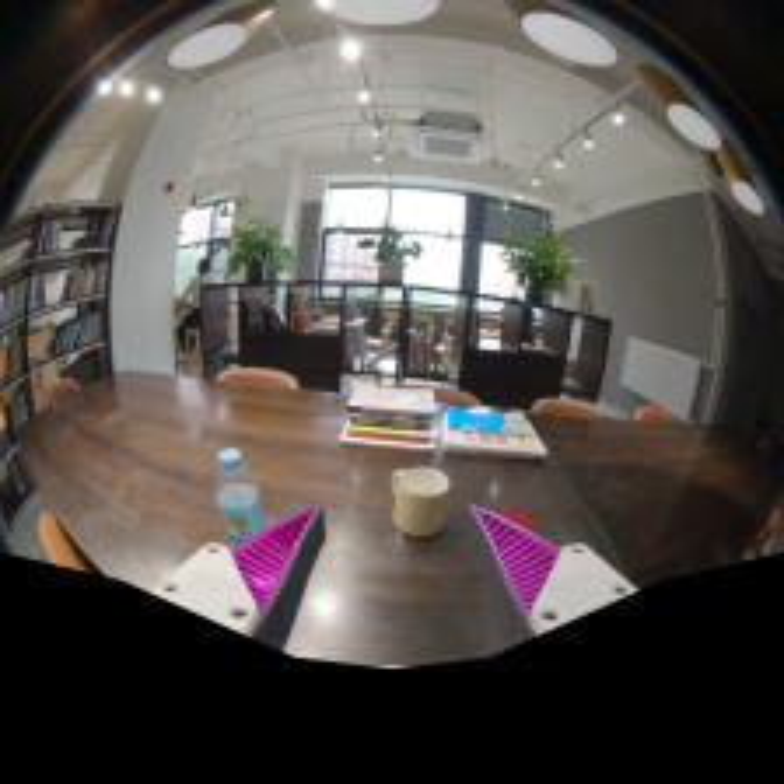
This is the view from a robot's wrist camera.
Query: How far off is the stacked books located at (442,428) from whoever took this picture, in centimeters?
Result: 83.0 centimeters
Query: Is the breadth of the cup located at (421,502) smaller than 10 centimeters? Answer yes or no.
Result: yes
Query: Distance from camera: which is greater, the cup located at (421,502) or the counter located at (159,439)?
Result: the counter
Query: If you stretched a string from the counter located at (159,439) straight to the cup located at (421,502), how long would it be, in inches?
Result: 27.9 inches
